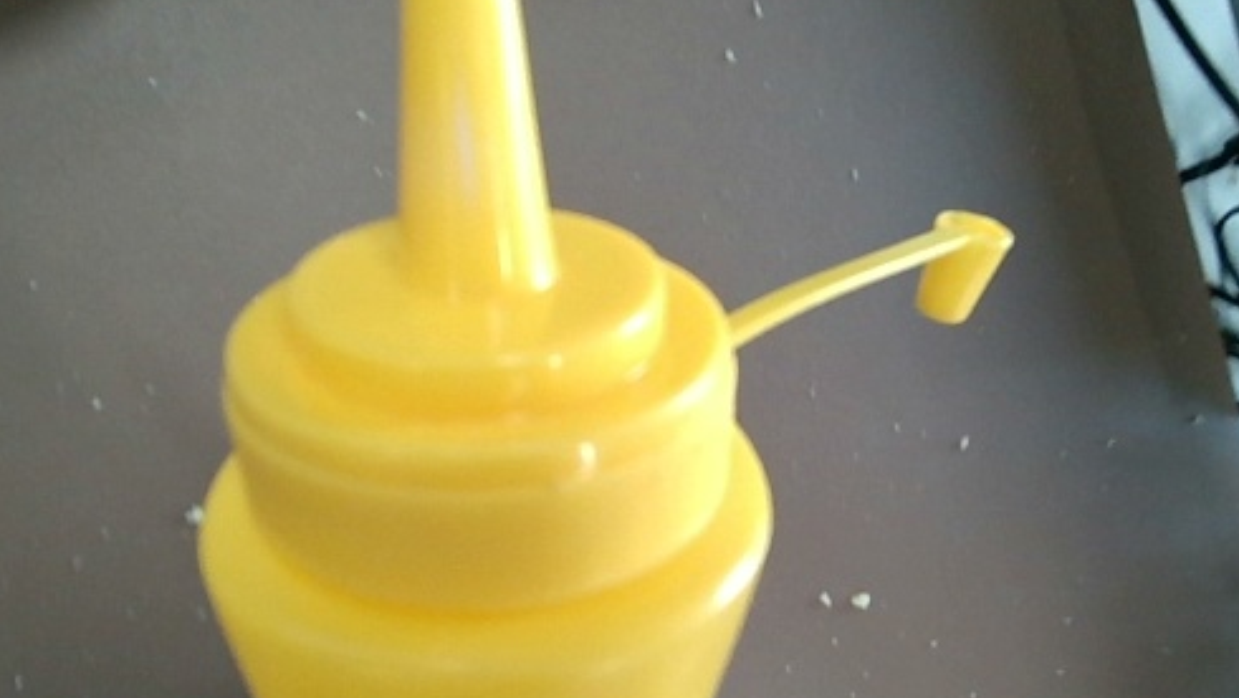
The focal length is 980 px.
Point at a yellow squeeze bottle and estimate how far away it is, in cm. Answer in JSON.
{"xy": [486, 524], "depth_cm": 6.3}
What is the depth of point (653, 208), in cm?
33.1
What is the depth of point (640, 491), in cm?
6.7
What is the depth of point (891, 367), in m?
0.38
